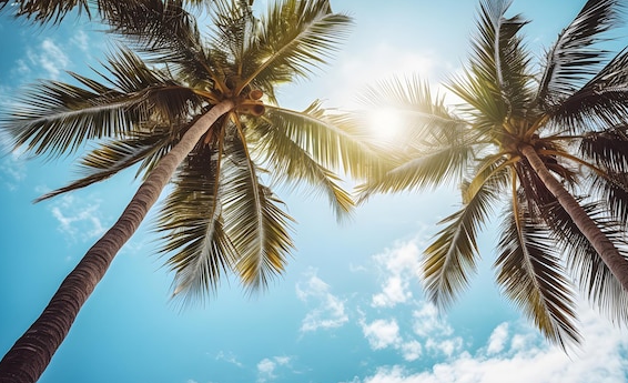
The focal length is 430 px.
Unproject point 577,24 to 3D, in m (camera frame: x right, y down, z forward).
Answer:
(4.51, -2.85, 7.26)

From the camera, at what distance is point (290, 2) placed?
25.5 ft

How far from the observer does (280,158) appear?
9.01 meters

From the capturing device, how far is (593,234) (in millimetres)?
6092

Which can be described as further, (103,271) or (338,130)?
(338,130)

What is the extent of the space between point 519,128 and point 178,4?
653 centimetres

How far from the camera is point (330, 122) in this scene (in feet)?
27.4

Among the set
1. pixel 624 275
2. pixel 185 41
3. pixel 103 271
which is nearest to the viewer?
pixel 103 271

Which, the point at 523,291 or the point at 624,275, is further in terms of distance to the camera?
the point at 523,291

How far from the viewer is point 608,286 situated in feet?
25.2

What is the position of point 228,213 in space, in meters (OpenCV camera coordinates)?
(-1.68, 0.44, 8.43)

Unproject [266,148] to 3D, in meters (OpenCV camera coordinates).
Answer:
(-1.00, -0.92, 9.16)

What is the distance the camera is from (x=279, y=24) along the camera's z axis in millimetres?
7953

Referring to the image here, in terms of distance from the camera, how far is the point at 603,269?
25.2 feet

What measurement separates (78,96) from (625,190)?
939cm

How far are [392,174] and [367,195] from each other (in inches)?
27.4

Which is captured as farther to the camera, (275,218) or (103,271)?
(275,218)

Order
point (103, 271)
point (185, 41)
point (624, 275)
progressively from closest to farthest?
point (103, 271) < point (624, 275) < point (185, 41)

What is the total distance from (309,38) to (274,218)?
3.49 metres

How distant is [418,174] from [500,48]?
9.03 feet

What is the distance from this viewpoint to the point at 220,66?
26.8 feet

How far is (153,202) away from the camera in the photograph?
526cm

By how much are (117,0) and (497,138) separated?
7004 millimetres
